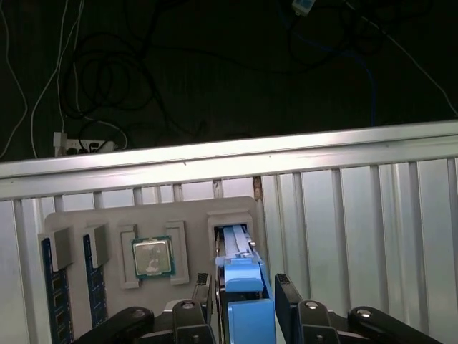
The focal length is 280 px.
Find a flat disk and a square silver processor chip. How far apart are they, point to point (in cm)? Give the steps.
Flat disk: at (246, 318), depth ≈ 12.1 cm
Square silver processor chip: at (151, 259), depth ≈ 26.3 cm
Difference across the image ≈ 8.1 cm
Depth difference = 26.3 − 12.1 = 14.2 cm
Total distance = √(difference across the image² + depth difference²) = √(8.1² + 14.2²) = 16.3 cm
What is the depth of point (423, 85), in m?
1.123
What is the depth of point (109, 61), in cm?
109.8
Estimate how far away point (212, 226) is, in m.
0.240
